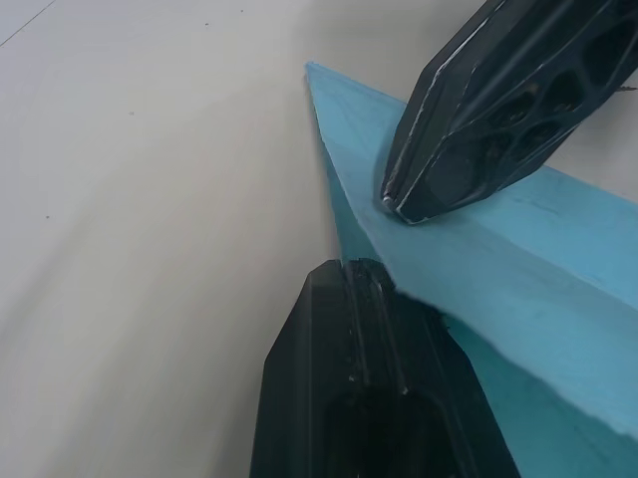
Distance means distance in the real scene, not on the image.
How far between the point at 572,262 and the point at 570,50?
0.166 feet

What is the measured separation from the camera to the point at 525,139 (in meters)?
0.08

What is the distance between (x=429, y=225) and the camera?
0.10 meters

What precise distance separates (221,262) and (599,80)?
10.0 cm

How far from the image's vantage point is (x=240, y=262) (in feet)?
0.38

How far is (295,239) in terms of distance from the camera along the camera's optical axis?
4.49 inches

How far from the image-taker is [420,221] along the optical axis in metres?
0.09

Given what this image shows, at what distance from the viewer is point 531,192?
10.6 centimetres

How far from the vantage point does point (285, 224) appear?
11.7cm

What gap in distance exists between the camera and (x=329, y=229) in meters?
0.11

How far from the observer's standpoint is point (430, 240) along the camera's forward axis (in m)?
0.09

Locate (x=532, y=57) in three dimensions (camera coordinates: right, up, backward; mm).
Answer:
(39, 33, -71)

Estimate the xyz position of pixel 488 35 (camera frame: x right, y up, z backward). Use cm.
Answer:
(3.3, 3.9, -7.5)

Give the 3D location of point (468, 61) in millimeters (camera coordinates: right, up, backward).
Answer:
(29, 34, -75)

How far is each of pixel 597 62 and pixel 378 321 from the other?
6.5 centimetres

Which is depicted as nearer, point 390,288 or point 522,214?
point 390,288

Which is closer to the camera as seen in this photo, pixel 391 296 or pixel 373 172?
pixel 391 296

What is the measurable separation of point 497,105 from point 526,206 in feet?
0.13

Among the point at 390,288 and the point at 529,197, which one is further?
the point at 529,197

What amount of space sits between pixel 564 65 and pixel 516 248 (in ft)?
0.14

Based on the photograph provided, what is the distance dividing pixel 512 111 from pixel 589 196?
0.05 metres
